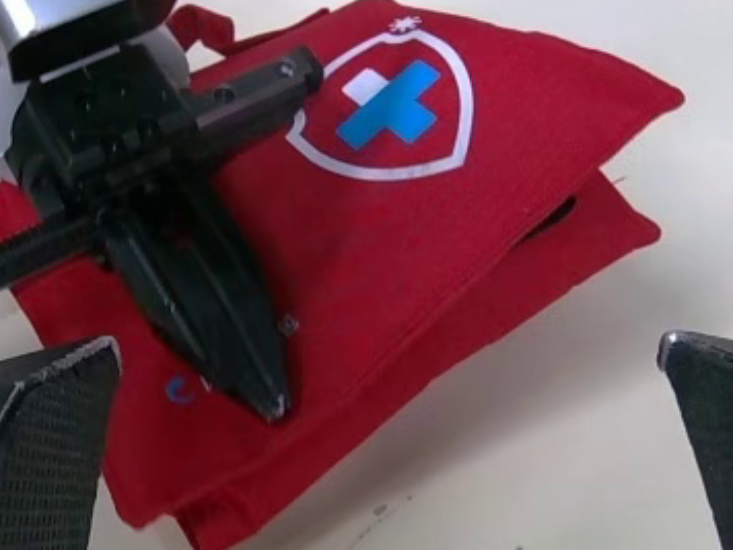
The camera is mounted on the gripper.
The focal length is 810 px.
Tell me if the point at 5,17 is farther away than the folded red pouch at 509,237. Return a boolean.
false

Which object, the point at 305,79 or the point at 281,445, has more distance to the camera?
the point at 305,79

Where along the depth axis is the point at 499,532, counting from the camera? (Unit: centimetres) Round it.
22 centimeters

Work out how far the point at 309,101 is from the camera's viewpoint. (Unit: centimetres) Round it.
26 centimeters

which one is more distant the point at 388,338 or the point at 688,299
the point at 688,299

